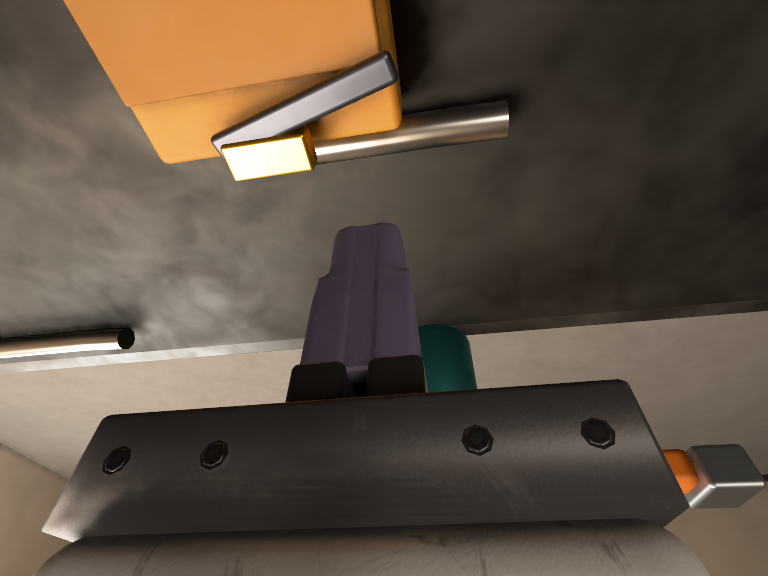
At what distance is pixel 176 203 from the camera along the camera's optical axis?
291 millimetres

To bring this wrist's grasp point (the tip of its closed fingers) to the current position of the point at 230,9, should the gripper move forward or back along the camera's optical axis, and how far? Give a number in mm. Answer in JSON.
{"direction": "forward", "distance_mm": 32}

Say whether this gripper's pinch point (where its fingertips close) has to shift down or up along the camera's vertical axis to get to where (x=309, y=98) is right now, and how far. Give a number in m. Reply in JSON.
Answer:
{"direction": "up", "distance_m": 0.082}

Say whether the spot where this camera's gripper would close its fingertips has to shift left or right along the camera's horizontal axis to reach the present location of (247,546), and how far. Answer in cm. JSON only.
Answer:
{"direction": "left", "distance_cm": 1.7}

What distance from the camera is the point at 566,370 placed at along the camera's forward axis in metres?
1.856

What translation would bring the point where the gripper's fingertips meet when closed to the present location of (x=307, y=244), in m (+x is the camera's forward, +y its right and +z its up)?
(0.183, -0.060, 0.029)

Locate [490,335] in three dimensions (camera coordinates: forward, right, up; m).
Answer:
(1.694, 0.466, -0.208)

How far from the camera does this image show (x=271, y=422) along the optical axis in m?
0.067

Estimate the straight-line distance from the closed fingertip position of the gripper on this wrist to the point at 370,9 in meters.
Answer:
0.115

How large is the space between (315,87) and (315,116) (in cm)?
1.3

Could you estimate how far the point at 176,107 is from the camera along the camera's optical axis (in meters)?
0.200

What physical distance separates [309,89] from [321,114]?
0.012 metres

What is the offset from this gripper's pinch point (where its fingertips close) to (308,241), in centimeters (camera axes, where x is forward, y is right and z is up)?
(18.1, -5.8, 3.1)

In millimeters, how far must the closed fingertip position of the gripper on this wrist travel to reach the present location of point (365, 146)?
132

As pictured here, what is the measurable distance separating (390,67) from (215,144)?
0.314 feet

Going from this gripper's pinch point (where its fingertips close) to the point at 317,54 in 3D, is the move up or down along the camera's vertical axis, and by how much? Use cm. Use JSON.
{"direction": "up", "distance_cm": 9.9}

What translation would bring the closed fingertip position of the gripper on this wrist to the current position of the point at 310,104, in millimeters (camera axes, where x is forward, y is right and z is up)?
(51, -32, 80)

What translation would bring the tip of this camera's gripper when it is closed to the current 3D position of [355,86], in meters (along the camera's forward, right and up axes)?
(0.045, -0.010, 0.086)

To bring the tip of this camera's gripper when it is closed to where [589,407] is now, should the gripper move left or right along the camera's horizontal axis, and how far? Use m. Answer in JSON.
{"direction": "right", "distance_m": 0.035}

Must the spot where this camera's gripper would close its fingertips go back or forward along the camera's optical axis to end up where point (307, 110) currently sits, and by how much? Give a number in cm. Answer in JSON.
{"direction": "forward", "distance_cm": 5.3}
